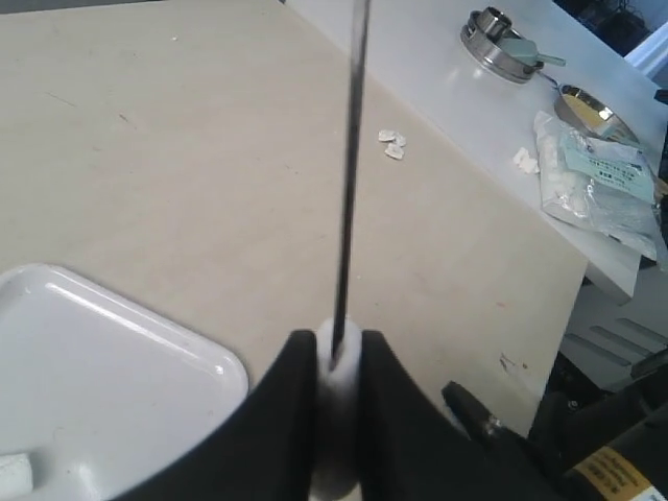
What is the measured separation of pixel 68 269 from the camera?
41.2 cm

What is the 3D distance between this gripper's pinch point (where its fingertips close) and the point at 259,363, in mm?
333

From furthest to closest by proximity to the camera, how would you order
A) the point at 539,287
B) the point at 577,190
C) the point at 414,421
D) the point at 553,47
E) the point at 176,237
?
the point at 553,47, the point at 577,190, the point at 539,287, the point at 176,237, the point at 414,421

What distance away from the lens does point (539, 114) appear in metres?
1.02

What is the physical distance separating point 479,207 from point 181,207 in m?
0.45

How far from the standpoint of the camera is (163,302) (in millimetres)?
434

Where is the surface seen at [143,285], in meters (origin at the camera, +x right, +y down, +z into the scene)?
(-0.160, 0.050, 0.436)

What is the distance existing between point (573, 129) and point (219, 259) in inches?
31.58

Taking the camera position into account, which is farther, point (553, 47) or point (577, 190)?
point (553, 47)

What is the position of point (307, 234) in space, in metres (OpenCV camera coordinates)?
(-0.029, 0.008, 0.565)

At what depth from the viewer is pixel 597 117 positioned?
47.91 inches

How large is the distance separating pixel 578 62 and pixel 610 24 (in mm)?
3600

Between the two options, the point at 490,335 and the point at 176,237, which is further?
the point at 490,335

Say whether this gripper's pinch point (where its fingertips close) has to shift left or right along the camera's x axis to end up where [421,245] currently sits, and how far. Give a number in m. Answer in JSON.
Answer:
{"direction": "right", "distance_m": 0.108}

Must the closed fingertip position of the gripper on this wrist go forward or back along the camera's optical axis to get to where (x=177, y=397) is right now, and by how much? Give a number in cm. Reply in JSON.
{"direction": "forward", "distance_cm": 26.6}

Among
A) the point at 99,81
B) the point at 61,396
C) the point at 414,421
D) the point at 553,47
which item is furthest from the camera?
the point at 553,47

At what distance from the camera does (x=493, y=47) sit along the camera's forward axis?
1.14 m

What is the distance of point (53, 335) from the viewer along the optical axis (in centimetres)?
37.5

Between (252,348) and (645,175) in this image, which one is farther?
(645,175)

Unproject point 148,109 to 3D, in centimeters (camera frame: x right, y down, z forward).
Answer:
(-20.8, -13.3, 58.3)

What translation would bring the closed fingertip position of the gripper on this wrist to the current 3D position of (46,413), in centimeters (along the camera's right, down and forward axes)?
(-19.0, 9.1, 22.1)

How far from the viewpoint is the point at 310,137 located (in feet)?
2.27

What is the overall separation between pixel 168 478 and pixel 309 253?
1.595 ft

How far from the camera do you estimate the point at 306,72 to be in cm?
80.1

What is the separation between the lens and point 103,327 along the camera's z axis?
1.294 feet

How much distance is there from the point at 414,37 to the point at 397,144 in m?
0.45

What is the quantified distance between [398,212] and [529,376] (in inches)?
9.70
